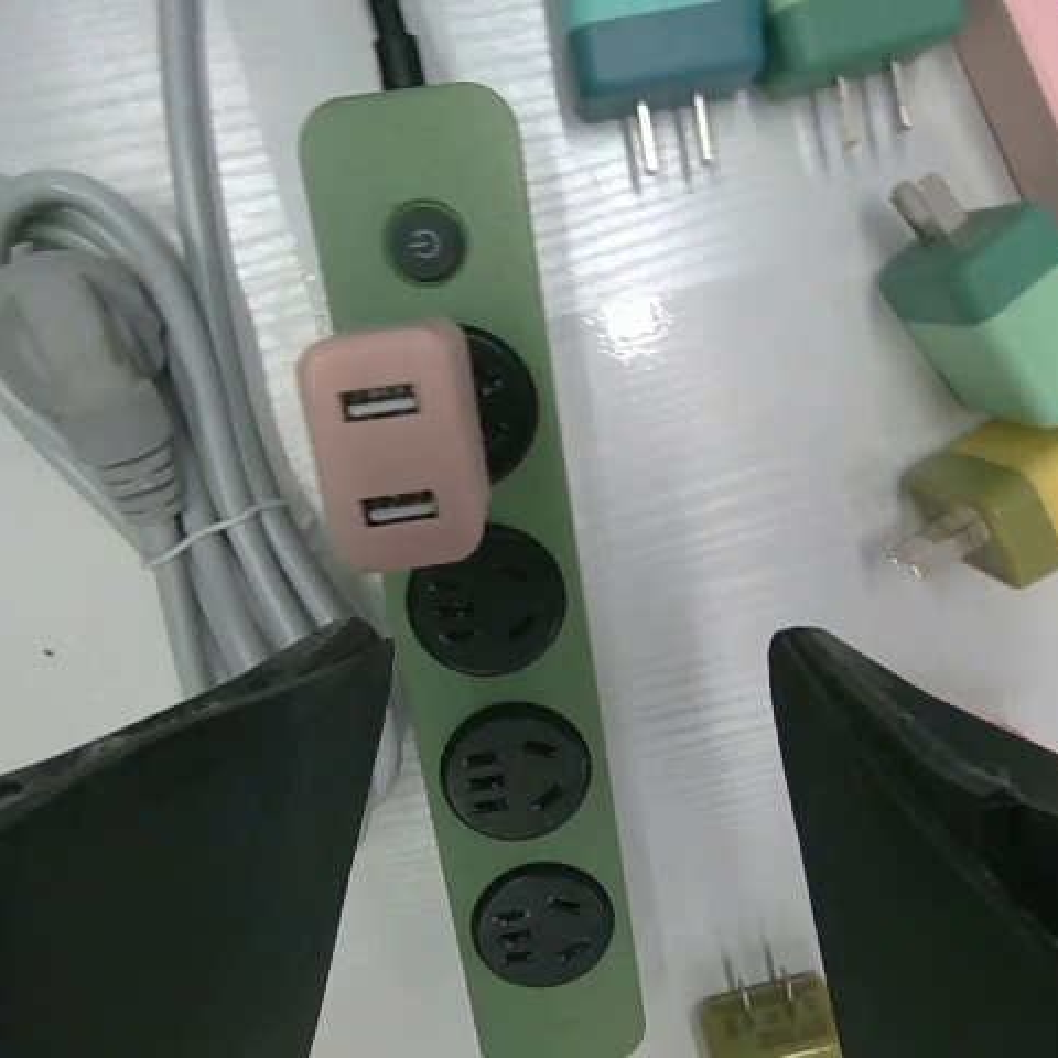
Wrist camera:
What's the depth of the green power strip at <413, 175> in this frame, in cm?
Roughly 17.7 cm from the viewpoint.
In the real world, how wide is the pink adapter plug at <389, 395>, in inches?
Somewhere near 1.1 in.
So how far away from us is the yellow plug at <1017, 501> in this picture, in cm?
Depth: 19.3 cm.
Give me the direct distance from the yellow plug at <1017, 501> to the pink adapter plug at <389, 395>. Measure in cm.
Looks like 13.9 cm.
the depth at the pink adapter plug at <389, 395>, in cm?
Close to 14.4 cm.
